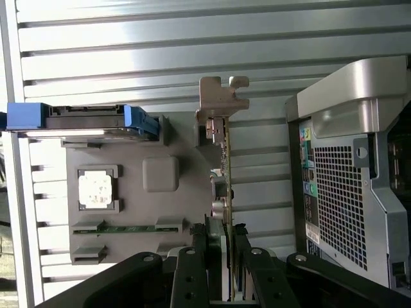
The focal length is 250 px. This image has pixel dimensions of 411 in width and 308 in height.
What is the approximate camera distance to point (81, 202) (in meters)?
0.333

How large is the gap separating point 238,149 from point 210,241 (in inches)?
9.28

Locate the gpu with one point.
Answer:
(226,174)

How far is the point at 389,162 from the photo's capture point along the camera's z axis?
0.336 meters

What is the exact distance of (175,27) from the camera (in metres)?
0.352

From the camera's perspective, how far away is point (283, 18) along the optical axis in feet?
1.161

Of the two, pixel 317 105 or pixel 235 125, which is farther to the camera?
pixel 235 125

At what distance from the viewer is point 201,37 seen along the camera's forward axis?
0.353m

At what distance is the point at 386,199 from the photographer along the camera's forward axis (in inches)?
7.80

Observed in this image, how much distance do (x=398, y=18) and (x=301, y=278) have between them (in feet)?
1.407

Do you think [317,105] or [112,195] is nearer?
[317,105]

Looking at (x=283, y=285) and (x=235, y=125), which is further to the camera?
(x=235, y=125)

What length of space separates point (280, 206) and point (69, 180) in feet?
0.970

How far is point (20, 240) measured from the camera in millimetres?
356

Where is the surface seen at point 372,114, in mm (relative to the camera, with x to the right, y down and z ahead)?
(131, -33, 196)

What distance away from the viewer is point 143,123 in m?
0.223

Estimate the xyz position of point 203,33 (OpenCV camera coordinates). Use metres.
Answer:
(-0.002, -0.174, 0.353)

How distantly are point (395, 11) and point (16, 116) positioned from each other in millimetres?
481
